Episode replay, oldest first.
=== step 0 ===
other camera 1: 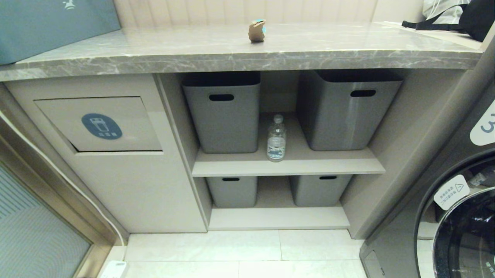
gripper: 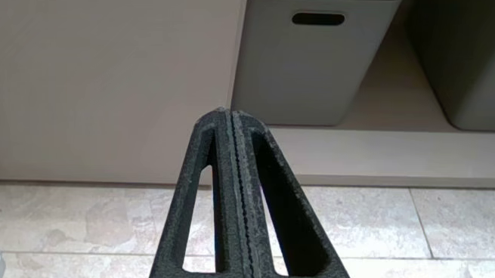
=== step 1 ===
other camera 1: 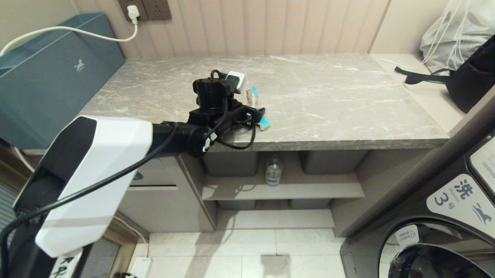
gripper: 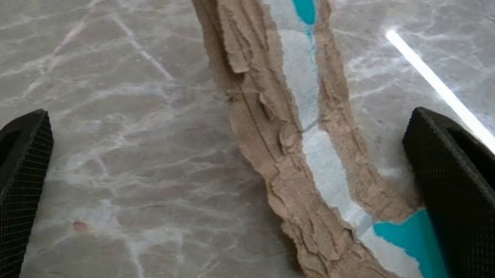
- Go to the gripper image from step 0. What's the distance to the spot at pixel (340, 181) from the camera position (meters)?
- 0.954 m
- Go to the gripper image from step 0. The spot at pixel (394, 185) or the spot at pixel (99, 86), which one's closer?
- The spot at pixel (99, 86)
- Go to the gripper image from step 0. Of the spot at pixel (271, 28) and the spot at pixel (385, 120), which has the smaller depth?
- The spot at pixel (271, 28)
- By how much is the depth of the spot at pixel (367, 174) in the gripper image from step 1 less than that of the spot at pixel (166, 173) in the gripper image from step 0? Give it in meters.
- 0.734 m
